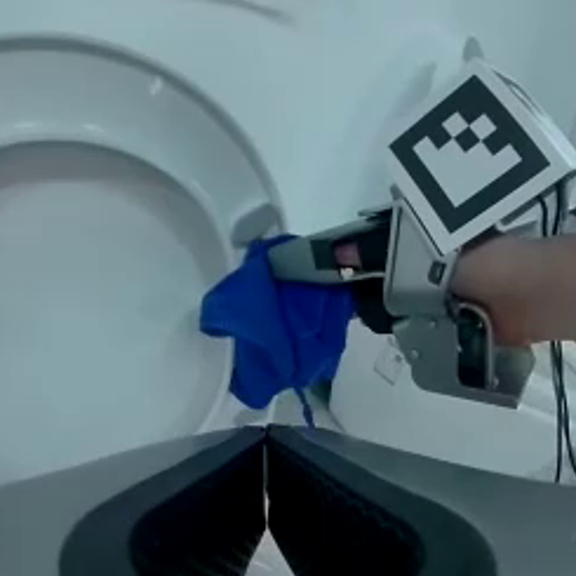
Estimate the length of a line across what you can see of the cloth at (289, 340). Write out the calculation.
Actual span ≈ 11.0 cm
Opposite edges: (222, 280), (330, 378)
Span in pixels = √((330 - 222)² + (378 - 280)²) = 146 px
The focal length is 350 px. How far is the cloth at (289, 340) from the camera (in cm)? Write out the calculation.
Distance = focal length · actual span / span in pixels = 350 · 11.0 / 146 = 26.4 cm
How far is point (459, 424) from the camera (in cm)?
66.4
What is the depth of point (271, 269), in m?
0.262
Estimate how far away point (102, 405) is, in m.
0.257
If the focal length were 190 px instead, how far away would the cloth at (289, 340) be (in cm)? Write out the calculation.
Distance = focal length · actual span / span in pixels = 190 · 11.0 / 146 = 14.3 cm
